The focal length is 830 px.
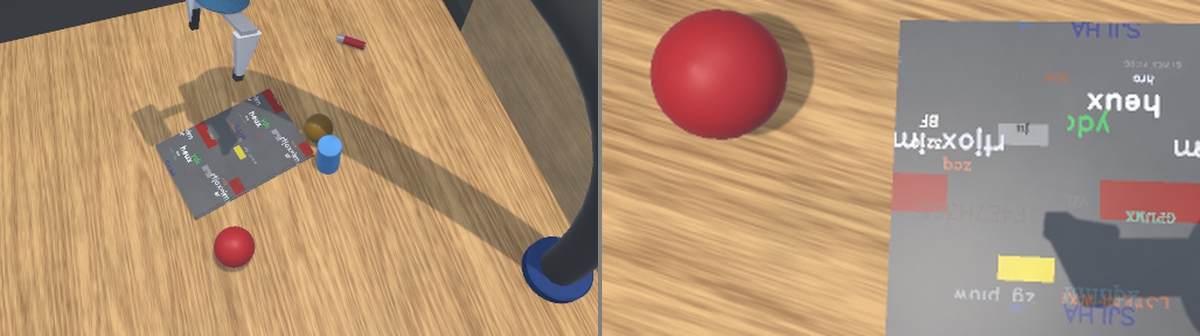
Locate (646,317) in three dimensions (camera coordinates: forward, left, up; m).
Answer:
(0.406, 0.116, -0.068)

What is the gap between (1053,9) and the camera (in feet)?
1.211

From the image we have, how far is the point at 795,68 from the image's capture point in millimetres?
395

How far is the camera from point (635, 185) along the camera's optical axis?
41.0 cm

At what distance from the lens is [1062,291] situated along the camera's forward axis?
353mm

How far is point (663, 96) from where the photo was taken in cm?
35.4

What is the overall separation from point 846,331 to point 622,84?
15.9 centimetres

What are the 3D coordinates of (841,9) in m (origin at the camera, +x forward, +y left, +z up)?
(0.391, 0.028, 0.074)

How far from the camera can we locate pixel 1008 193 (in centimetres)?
35.9

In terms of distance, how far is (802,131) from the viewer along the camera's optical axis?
1.289 ft

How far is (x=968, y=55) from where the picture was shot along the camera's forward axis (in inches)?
14.35

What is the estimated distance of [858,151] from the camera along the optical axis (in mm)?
387

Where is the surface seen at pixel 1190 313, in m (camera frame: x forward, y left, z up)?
(0.341, -0.120, -0.061)
